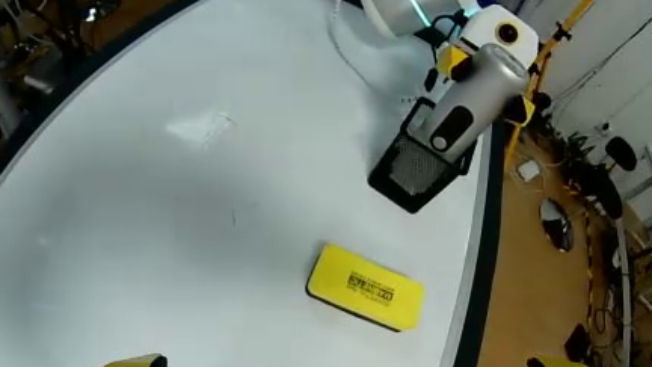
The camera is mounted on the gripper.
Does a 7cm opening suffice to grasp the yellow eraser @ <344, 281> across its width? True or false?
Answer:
true
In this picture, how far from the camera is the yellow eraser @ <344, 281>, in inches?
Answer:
I'd say 11.4in.
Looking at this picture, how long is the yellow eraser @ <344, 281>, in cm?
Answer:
It's about 10.8cm long.
